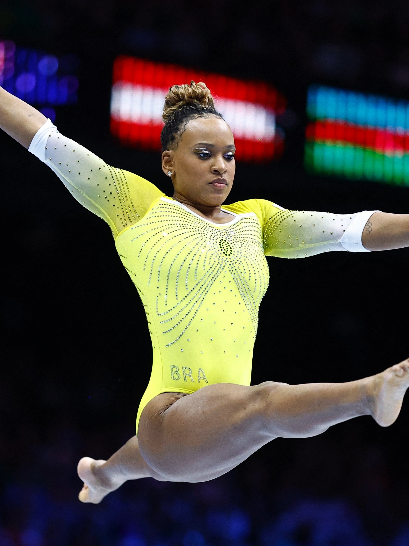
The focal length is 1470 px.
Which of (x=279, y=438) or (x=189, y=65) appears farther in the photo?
(x=279, y=438)

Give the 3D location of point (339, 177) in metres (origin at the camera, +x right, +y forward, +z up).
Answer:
(0.95, 10.38, 0.67)

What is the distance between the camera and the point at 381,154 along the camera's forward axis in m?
10.7

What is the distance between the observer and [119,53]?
9.14 m

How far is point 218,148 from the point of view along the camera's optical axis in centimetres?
566

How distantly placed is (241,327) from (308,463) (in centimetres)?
575

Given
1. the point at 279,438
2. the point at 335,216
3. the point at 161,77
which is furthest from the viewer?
the point at 279,438

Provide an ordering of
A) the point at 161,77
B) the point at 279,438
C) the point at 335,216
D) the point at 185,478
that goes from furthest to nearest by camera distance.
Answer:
1. the point at 279,438
2. the point at 161,77
3. the point at 335,216
4. the point at 185,478

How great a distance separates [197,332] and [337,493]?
5.89m

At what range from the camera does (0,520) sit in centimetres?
935

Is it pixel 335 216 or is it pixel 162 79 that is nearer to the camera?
pixel 335 216

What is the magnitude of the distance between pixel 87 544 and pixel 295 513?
1.81m

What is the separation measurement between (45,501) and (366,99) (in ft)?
12.1

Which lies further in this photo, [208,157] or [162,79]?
[162,79]

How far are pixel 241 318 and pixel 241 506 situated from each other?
17.4 feet

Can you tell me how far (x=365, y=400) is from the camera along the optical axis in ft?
12.6

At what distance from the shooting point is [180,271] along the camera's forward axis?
5399 millimetres

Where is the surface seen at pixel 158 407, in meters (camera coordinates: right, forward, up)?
(-0.16, 5.11, -0.47)

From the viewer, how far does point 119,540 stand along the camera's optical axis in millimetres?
9734

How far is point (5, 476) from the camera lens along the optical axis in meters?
9.58

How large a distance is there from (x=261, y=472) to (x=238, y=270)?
18.2ft

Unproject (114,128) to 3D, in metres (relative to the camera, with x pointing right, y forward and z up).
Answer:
(-0.56, 9.12, 0.90)

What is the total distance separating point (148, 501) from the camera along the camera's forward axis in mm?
10161
